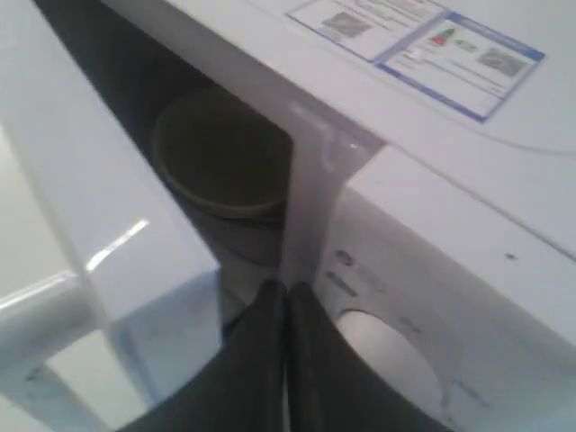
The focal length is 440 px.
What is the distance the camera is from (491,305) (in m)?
0.12

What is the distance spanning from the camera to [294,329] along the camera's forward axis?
91 mm

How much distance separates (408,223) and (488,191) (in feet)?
0.09

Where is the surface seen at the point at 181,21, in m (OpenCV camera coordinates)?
(-0.044, -0.074, 0.186)

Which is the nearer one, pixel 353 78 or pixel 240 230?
pixel 353 78

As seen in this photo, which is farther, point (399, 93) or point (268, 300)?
point (399, 93)

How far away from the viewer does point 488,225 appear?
125mm

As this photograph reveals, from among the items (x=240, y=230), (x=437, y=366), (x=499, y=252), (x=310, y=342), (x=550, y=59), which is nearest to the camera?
(x=310, y=342)

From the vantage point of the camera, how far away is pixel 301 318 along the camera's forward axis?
94mm

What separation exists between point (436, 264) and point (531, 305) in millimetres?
24

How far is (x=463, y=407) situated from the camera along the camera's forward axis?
0.15 metres

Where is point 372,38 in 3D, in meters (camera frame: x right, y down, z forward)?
(0.034, -0.064, 0.180)

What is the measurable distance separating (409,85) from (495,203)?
0.06 meters

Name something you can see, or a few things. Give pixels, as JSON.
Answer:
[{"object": "bowl", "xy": [220, 157]}]

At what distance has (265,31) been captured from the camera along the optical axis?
177mm

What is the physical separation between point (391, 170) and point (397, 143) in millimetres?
12

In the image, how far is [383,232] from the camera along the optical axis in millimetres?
128

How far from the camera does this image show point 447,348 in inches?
5.38
